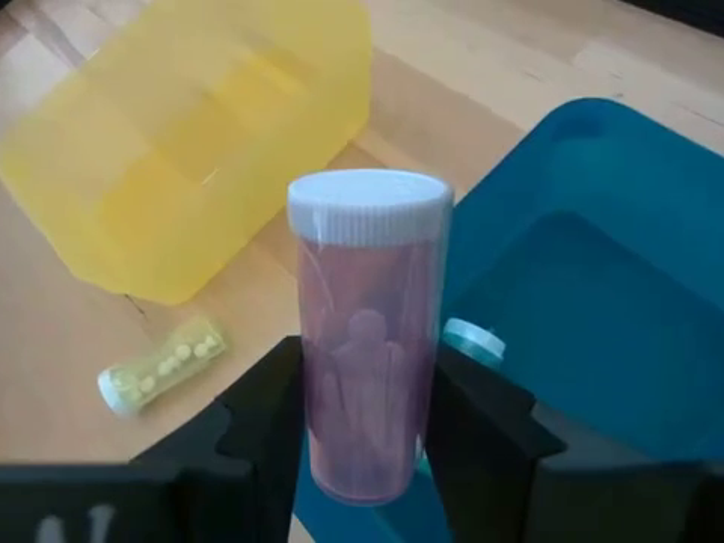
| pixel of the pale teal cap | (475,340) |
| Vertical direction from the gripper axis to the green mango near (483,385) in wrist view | no green mango in view |
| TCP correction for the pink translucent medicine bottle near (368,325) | 0.1 inches to the left and 0.7 inches up |
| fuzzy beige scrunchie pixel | not in frame |
